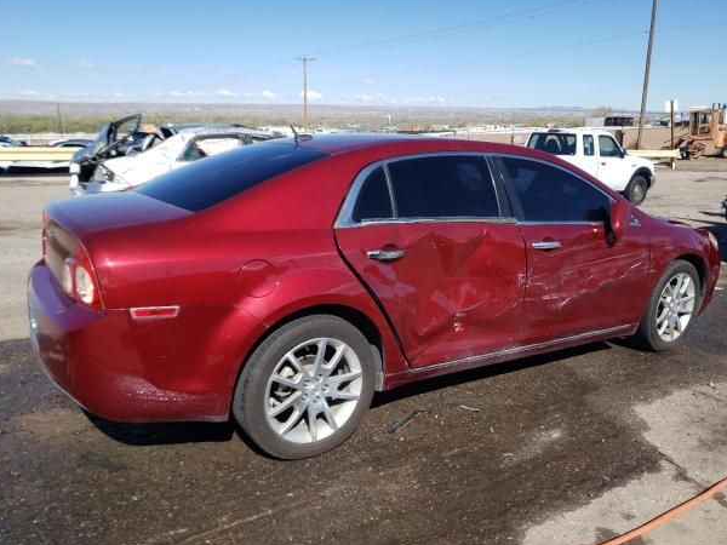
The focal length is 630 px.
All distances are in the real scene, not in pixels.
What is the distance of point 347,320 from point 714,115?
117ft

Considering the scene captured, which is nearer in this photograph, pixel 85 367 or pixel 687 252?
pixel 85 367

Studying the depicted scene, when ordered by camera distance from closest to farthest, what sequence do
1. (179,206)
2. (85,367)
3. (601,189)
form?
(85,367)
(179,206)
(601,189)

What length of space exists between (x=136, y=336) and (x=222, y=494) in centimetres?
85

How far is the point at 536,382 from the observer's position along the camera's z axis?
14.3ft

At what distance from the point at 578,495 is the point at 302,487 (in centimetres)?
132

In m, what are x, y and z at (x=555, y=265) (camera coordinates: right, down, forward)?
(1.21, -0.04, 3.99)

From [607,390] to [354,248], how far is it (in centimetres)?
219

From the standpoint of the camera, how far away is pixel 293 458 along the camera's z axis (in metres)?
3.22

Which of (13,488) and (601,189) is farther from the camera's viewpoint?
(601,189)

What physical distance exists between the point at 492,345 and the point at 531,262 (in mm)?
562

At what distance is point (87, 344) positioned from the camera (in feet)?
8.89

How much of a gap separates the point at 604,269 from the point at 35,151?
19.9 metres

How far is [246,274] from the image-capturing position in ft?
9.56

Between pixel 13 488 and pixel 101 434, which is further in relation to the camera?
pixel 101 434

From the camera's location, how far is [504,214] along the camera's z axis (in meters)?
3.84

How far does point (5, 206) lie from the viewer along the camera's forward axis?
12.9 m

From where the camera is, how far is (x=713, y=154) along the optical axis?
33.4 meters

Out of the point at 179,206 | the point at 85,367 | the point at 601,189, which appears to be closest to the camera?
the point at 85,367

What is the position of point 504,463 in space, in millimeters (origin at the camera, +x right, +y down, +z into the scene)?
(739, 1000, 3313)

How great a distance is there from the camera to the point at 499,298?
3.77 m

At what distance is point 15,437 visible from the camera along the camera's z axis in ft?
11.1

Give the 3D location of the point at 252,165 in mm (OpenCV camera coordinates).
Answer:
(-627, -606, 3577)
